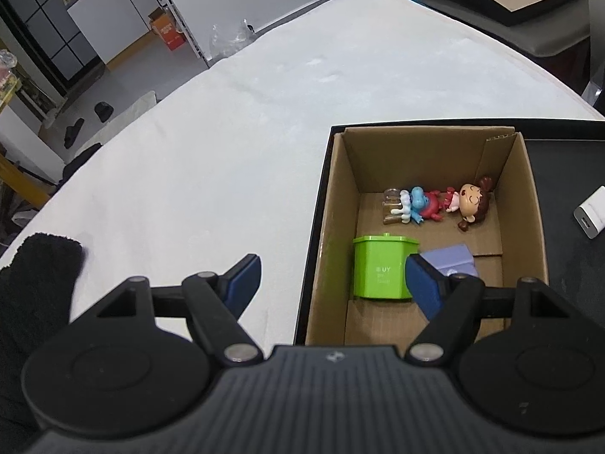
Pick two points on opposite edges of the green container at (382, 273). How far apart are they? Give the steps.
Actual span ≈ 4.9 cm
Opposite edges: (384, 300), (386, 233)
Apparent span = sqrt((386 - 384)^2 + (300 - 233)^2) = 67 px
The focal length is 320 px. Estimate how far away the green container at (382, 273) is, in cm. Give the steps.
Depth = focal length * actual span / apparent span = 320 * 4.9 / 67 = 23.4 cm
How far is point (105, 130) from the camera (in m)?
1.394
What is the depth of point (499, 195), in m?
0.255
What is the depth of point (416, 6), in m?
0.492
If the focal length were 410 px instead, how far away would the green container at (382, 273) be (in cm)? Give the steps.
Depth = focal length * actual span / apparent span = 410 * 4.9 / 67 = 30.0 cm
